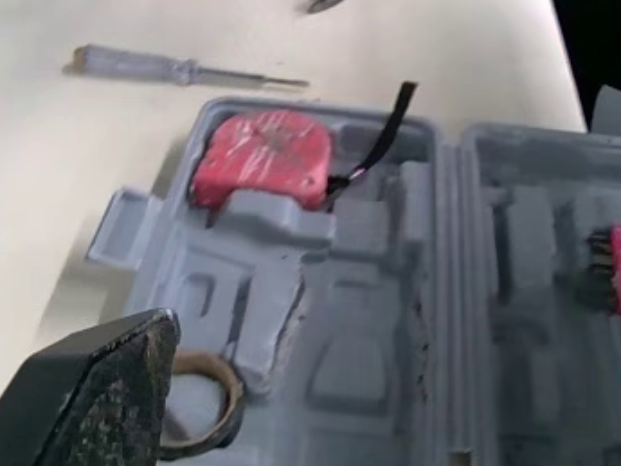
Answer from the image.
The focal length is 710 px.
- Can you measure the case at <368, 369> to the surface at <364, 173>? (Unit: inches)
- 4.5 inches.
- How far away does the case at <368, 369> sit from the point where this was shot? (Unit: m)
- 0.262 meters.
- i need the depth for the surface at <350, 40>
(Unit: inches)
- 17.1 inches.
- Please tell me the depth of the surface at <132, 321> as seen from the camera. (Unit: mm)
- 94 millimeters.
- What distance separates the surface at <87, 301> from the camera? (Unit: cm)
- 28.5 centimeters.
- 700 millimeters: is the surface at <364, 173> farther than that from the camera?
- No.
